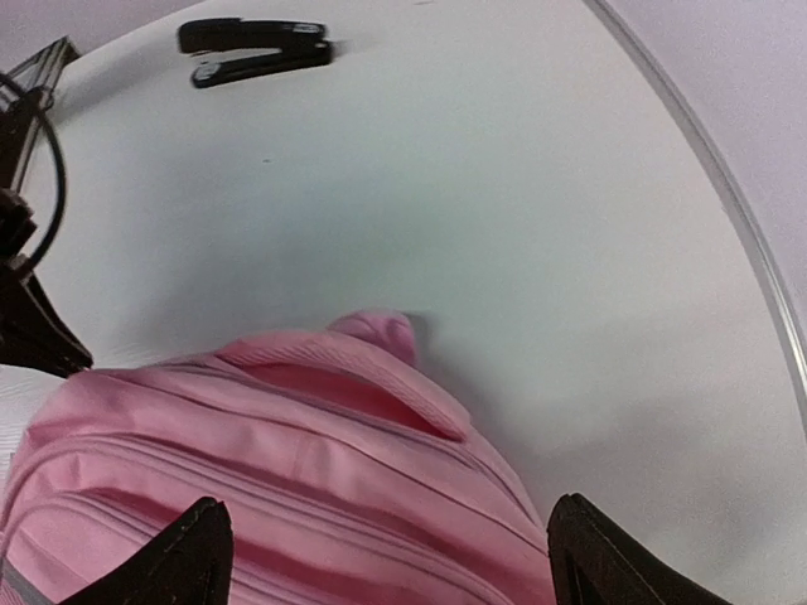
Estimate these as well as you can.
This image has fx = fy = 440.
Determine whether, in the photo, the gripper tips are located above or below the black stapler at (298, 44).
Below.
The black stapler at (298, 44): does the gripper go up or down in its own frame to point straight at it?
up
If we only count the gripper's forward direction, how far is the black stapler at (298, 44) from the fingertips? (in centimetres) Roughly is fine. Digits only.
37
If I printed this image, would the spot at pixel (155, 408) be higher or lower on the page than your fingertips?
Higher.
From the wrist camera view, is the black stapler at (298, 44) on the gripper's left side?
Yes.
